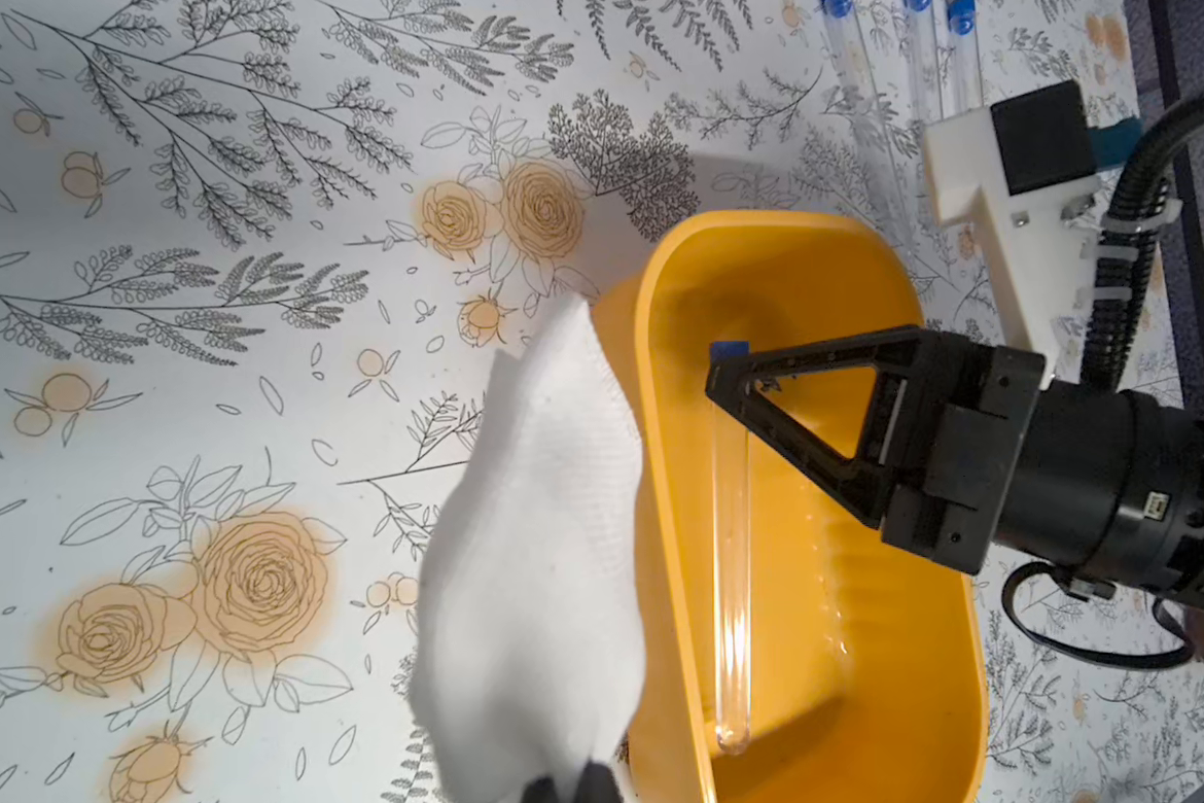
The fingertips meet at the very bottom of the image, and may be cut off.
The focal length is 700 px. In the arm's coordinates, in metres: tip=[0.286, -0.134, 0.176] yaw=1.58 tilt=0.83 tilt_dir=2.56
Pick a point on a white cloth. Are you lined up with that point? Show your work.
White cloth: pixel (532, 643)
Spot straight below the gripper: (310, 648)
Error right in the image ~ -0.006 m (measured in the arm's xy plane; from this camera angle, the point appears right of the landing spot)
Error up in the image ~ 0.019 m
Image right, in the arm's axes = (cos(yaw), sin(yaw)) = (cos(1.58), sin(1.58)) = (-0.009, 1.000)
Image up, in the arm's axes = (-sin(yaw), cos(yaw)) = (-1.000, -0.009)
Move = error right * image right + error up * image up = -0.006 * (-0.009, 1.000) + 0.019 * (-1.000, -0.009) = (-0.019, -0.006) m
New position = tip + move = (0.286, -0.134) + (-0.019, -0.006) = (0.267, -0.140) m
Distance to move = sqrt((-0.019)**2 + (-0.006)**2) = 0.01992 m
Lined up (within 0.02 m)? 0.01992 < 0.02, so yes
